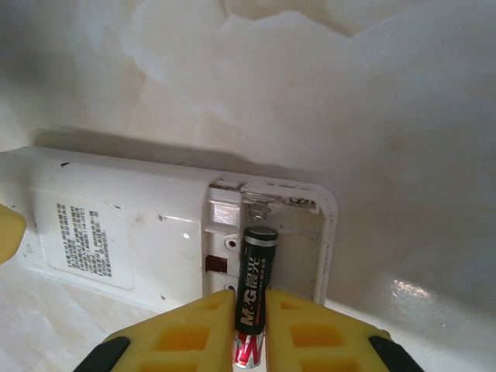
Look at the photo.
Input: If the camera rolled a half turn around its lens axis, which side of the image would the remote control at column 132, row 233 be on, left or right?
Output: right
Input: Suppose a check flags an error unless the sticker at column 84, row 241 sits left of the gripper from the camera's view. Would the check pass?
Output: yes
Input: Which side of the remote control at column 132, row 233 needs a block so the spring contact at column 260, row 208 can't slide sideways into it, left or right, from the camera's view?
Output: right
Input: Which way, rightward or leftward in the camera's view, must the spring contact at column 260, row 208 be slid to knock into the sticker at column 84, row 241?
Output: leftward
